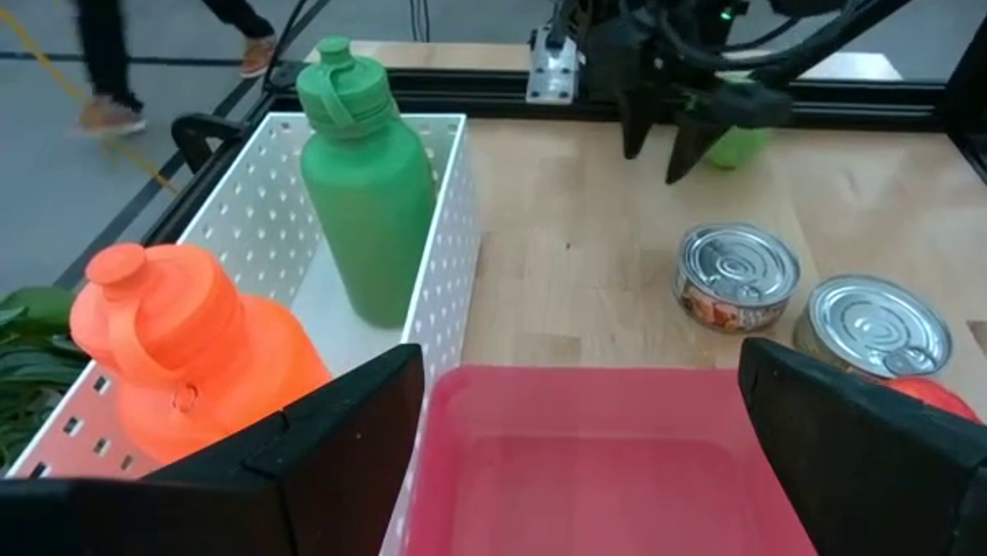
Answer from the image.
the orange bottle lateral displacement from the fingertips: Left: 4.7 inches.
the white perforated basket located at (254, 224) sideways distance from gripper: Left: 7.6 inches.
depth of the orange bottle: 7.0 inches.
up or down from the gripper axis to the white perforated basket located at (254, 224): Down.
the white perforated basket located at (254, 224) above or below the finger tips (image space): Above.
